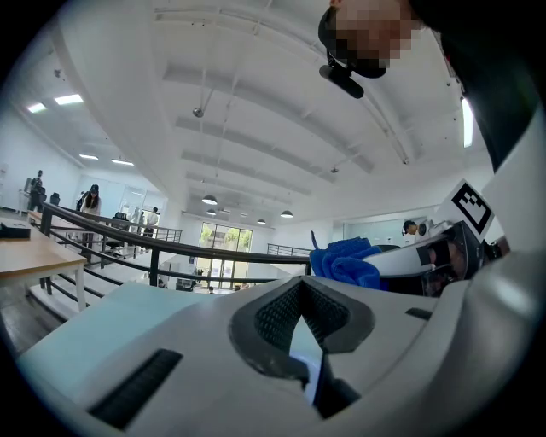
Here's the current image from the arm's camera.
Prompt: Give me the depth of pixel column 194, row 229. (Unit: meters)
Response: 6.339

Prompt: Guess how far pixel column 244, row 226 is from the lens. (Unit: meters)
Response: 7.042

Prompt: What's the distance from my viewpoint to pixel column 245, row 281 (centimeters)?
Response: 104.4

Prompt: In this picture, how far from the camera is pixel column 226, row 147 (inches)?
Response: 146.5

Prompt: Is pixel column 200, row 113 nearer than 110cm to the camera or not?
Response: No

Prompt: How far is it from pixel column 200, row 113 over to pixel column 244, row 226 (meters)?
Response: 5.935

